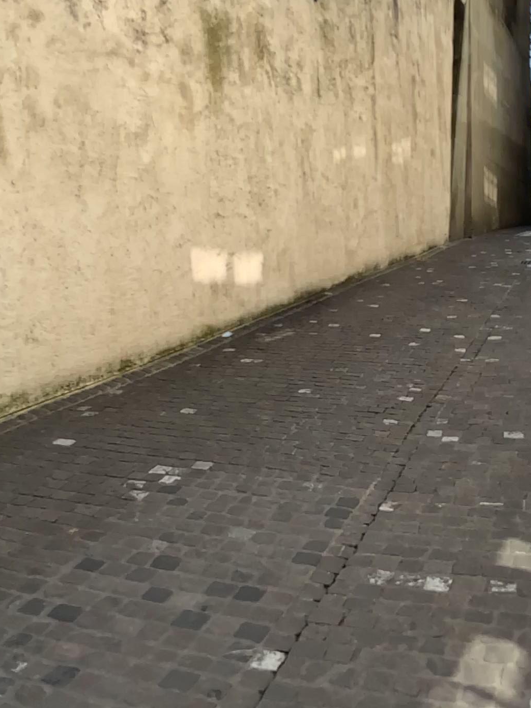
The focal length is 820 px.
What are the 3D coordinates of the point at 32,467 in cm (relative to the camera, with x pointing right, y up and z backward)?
(-118, -58, -428)

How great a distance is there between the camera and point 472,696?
2352 millimetres

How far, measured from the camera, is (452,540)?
3.33m

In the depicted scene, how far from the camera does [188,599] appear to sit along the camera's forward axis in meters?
3.00

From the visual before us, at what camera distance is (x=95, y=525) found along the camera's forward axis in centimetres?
360

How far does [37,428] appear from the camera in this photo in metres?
4.89

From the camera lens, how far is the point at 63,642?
2737 millimetres

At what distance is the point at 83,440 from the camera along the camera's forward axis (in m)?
4.69

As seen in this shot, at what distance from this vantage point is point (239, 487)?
4028mm

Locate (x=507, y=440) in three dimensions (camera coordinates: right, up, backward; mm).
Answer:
(1331, -476, -4497)

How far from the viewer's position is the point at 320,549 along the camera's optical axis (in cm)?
337

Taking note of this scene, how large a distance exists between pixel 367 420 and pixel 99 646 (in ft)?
8.56

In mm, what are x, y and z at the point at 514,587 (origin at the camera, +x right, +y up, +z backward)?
(880, -825, -2907)
